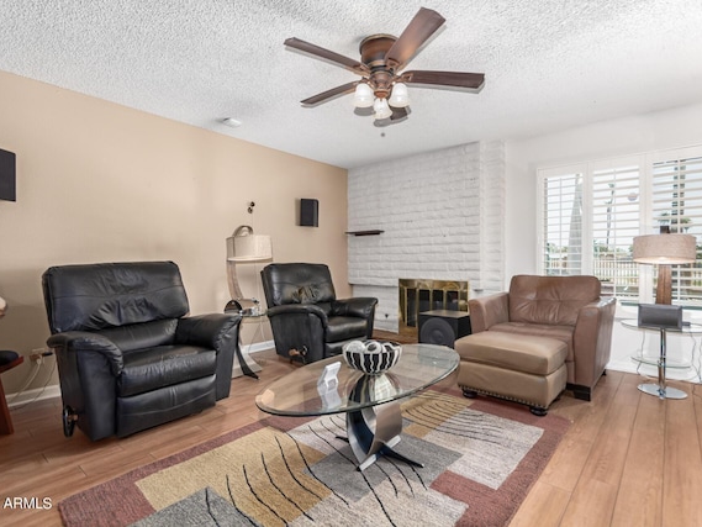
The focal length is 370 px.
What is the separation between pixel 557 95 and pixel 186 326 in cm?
339

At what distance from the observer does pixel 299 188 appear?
4757 mm

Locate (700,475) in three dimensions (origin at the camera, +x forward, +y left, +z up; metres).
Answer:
(1.74, -1.66, -1.01)

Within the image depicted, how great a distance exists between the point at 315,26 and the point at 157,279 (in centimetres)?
210

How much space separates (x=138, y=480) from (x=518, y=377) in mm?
2243

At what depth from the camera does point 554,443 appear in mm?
2047

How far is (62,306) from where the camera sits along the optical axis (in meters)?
2.39

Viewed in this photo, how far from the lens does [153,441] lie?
2.18 meters

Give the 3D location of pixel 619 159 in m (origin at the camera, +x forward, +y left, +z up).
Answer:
(3.43, -2.52, 0.97)

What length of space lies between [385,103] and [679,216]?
2822mm

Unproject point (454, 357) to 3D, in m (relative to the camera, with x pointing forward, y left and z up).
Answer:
(2.31, -0.65, -0.58)

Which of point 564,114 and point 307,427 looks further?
point 564,114

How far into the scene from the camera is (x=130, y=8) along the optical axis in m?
2.00

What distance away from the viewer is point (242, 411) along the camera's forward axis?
8.45ft

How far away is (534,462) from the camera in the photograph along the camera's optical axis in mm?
1867

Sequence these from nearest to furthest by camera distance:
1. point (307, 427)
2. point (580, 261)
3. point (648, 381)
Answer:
1. point (307, 427)
2. point (648, 381)
3. point (580, 261)

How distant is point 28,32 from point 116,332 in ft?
6.12

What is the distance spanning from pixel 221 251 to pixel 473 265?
277 centimetres

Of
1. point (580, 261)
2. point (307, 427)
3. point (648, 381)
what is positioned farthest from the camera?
point (580, 261)

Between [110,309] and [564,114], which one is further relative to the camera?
[564,114]

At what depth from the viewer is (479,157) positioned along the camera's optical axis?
4148 millimetres

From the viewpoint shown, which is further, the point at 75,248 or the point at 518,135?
the point at 518,135

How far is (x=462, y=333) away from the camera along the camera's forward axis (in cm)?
357
